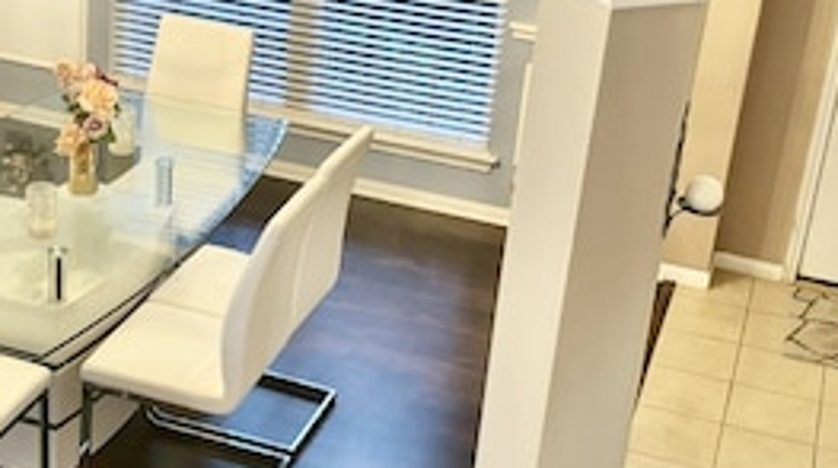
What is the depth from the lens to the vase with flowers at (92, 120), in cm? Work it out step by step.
Opposite edges: (87, 63), (89, 194)
Physical size across the line of sight ≈ 40.2 cm
Size in the image = √((89 − 87)² + (194 − 63)²) = 131 px
Focal length ≈ 1490 px
Distance = focal length × physical size ÷ size in the image = 1490 × 40.2 ÷ 131 = 457.2 cm
